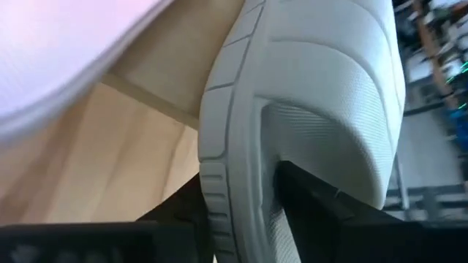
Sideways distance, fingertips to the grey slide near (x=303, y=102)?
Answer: Right 1.4 cm.
